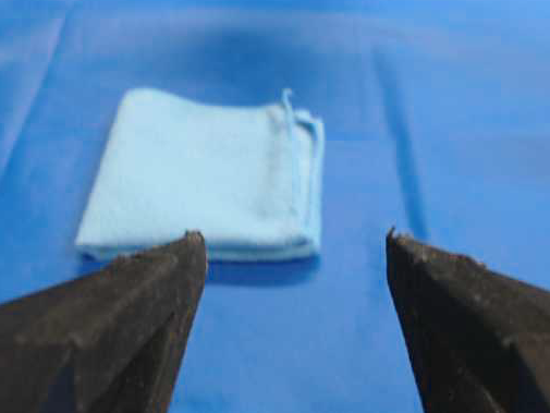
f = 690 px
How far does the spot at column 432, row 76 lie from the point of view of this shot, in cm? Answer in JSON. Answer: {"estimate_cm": 57.6}
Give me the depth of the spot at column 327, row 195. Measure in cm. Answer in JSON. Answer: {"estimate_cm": 47.4}
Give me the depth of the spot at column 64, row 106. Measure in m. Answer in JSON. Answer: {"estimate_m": 0.539}
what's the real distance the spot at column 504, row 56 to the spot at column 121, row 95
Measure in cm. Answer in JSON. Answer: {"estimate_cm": 32.6}
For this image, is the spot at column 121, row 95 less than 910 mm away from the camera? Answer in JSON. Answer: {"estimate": true}
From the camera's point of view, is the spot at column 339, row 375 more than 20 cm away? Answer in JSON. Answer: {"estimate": true}
